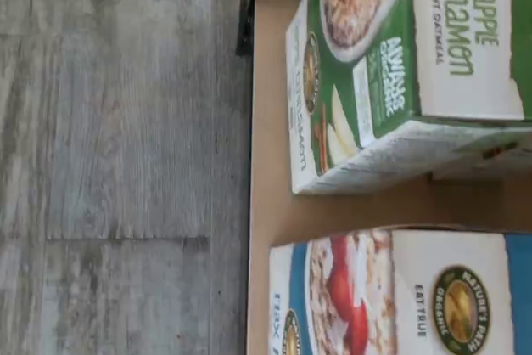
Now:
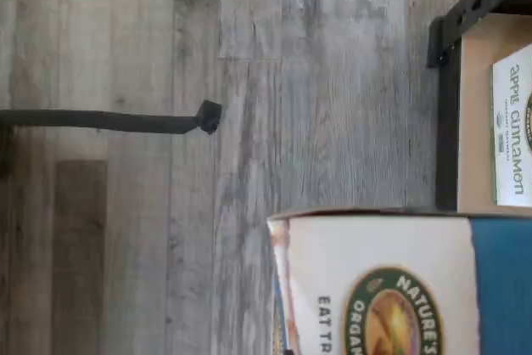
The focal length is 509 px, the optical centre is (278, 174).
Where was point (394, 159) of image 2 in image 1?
[197, 155]
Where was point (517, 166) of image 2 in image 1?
[301, 136]
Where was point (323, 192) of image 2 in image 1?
[108, 194]
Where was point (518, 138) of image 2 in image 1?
[299, 103]
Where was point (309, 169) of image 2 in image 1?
[90, 166]
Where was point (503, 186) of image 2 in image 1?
[294, 166]
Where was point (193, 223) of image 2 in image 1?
out of view
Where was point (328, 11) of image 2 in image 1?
out of view
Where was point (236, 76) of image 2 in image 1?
[2, 53]
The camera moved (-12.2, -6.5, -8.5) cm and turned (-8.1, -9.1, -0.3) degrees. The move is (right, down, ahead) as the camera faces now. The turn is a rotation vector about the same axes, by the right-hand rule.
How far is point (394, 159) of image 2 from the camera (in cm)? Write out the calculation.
Same point in image 1: (197, 155)
Lens distortion: small
Without the rotation = (197, 155) rotated by (8.1, 9.1, 0.3) degrees = (278, 82)
Shift in x = 278 - 394 = -116 px
Pixels from centre = 278 - 278 = 0 px
Depth = (focal length × move right - pixels from centre × move ahead) / shift = (509 × (-12.2) - 0 × (-8.5)) / (-116) = (-6209.8 - 0) / (-116) = -6209.8 / (-116) = 53.5 cm
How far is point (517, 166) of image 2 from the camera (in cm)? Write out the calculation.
Same point in image 1: (301, 136)
Lens distortion: small
Without the rotation = (301, 136) rotated by (8.1, 9.1, 0.3) degrees = (385, 61)
Shift in x = 385 - 517 = -132 px
Pixels from centre = 385 - 278 = 107 px
Depth = (focal length × move right - pixels from centre × move ahead) / shift = (509 × (-12.2) - 107 × (-8.5)) / (-132) = (-6209.8 - (-909.5)) / (-132) = -5300.3 / (-132) = 40.2 cm
